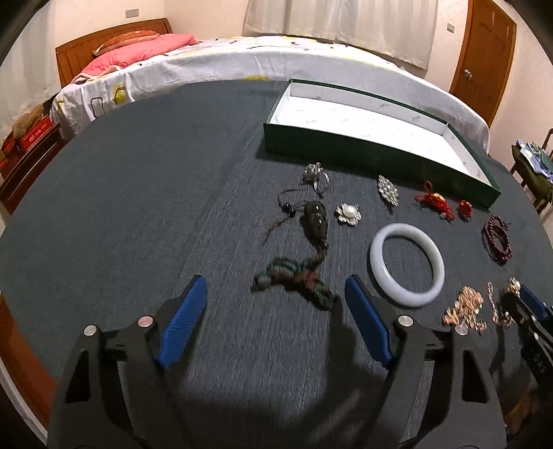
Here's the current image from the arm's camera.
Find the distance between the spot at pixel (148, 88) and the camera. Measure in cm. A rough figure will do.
Its depth is about 53 cm.
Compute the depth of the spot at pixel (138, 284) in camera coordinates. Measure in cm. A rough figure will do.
12 cm, roughly.
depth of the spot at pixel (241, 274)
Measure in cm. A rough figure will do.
I'd estimate 13 cm.
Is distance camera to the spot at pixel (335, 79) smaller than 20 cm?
No
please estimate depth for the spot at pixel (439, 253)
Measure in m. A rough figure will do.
It's 0.14 m away.
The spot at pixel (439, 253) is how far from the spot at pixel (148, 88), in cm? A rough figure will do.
It comes to 86 cm.
